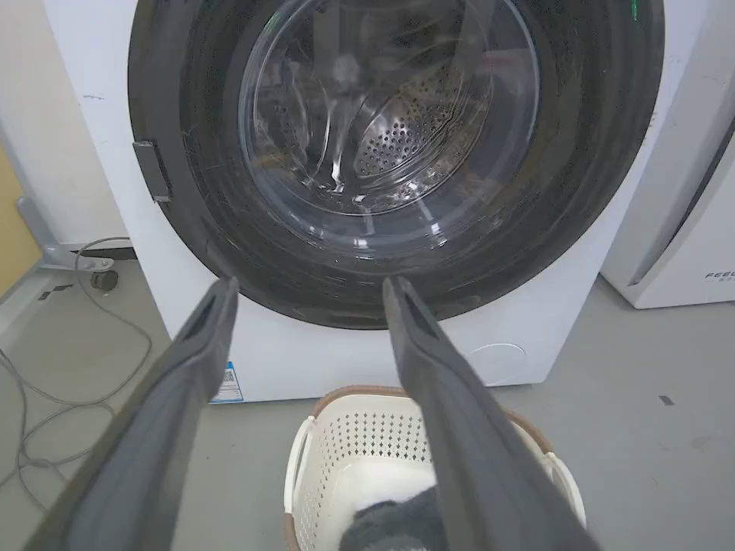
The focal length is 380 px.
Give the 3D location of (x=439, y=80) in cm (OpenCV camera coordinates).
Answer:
(7.7, -21.2, 40.8)

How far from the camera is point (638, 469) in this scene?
23.89 inches

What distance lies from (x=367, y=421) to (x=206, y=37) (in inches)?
20.05

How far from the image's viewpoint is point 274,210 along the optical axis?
434 millimetres

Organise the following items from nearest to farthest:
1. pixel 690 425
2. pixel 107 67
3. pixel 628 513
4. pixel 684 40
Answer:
1. pixel 107 67
2. pixel 684 40
3. pixel 628 513
4. pixel 690 425

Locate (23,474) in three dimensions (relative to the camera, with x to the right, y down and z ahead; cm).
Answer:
(-57.6, 33.8, 54.2)

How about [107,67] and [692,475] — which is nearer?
[107,67]

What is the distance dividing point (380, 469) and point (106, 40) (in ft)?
2.10

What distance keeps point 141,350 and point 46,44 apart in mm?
685

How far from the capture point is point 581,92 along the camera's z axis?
360 mm

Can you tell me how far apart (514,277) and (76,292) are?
1060mm

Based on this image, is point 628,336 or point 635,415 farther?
point 628,336

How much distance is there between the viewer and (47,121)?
2.476ft

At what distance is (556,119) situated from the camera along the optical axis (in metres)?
0.38

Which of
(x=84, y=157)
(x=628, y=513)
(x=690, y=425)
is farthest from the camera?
(x=84, y=157)

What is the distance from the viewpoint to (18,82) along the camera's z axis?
69.3 cm

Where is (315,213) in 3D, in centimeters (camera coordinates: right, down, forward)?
(-6.8, -7.9, 46.6)

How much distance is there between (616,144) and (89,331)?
1025 millimetres

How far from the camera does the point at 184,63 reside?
299 millimetres

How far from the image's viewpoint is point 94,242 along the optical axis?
945 mm

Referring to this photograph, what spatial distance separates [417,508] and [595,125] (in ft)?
1.48

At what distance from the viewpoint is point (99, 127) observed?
33.5cm

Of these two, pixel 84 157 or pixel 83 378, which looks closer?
pixel 83 378
